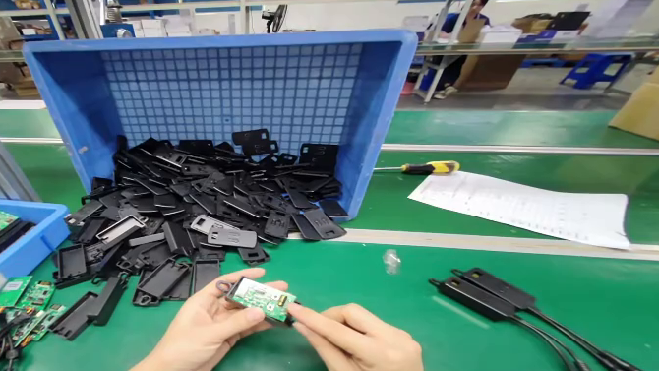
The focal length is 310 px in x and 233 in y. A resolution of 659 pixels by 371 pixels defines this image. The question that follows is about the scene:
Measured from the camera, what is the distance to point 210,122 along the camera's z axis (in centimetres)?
58.3

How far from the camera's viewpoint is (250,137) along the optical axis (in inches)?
24.12

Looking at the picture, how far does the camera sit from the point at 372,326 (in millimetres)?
258

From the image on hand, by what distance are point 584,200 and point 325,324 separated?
27.44 inches

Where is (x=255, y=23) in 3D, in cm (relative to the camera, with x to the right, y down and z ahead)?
(-80.2, -231.1, 347.2)

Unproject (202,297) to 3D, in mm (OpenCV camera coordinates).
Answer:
(-119, 145, 273)

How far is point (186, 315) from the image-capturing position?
0.834 feet

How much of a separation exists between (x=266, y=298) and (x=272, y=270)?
0.149 metres

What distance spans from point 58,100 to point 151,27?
3.372 metres

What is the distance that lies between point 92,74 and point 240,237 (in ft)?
1.432

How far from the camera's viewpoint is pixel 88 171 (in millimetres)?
442

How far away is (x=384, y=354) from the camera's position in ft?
0.745

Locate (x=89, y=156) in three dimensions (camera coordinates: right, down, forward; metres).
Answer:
(-0.399, -0.072, 0.442)

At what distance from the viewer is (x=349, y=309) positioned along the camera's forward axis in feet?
0.872

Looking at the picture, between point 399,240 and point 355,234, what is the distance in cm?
6.2

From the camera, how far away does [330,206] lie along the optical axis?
57.1 centimetres

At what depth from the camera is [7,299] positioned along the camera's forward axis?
10.28 inches
